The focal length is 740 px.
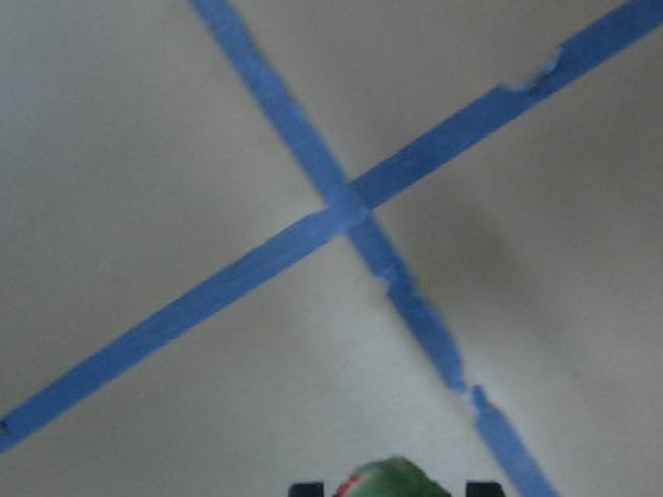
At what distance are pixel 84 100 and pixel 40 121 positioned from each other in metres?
0.016

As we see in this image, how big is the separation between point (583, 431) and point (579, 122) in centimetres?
8.7

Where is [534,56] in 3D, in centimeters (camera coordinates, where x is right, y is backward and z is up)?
(5.3, -19.3, 5.0)

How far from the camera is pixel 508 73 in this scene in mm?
195

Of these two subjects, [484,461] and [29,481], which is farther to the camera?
[29,481]

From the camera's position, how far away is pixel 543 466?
21.3cm

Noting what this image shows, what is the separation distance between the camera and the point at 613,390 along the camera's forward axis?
206mm

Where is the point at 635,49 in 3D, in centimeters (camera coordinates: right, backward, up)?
(7.8, -18.9, 5.1)

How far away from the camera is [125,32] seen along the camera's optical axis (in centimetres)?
20.9

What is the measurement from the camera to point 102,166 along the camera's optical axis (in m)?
0.218

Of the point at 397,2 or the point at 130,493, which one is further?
the point at 130,493

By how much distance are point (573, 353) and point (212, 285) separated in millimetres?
106

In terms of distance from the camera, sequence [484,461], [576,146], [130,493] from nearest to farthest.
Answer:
[576,146] < [484,461] < [130,493]

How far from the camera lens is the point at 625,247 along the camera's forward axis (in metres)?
0.198

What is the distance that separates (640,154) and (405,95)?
6.4 cm

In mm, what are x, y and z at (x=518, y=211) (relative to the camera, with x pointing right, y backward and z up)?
(51, -201, 10)

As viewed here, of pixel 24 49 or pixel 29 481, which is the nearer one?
pixel 24 49

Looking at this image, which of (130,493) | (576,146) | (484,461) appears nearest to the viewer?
(576,146)

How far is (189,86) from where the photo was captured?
0.209 meters

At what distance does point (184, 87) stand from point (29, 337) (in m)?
0.094

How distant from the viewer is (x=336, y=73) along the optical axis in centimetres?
20.2

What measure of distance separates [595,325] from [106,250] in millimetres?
144

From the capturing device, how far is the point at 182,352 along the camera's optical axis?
0.225 m
